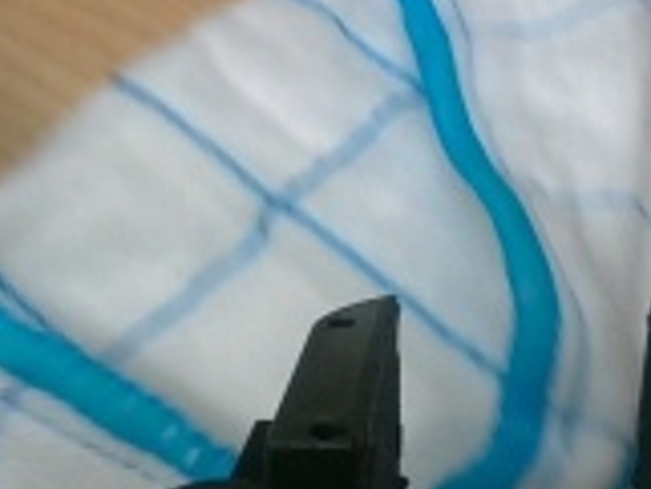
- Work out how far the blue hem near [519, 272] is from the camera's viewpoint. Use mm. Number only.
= 147
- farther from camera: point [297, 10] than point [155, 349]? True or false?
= true
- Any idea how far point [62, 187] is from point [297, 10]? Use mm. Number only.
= 65
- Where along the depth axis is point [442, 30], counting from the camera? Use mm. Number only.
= 185
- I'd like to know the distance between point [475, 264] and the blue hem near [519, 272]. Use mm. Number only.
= 14
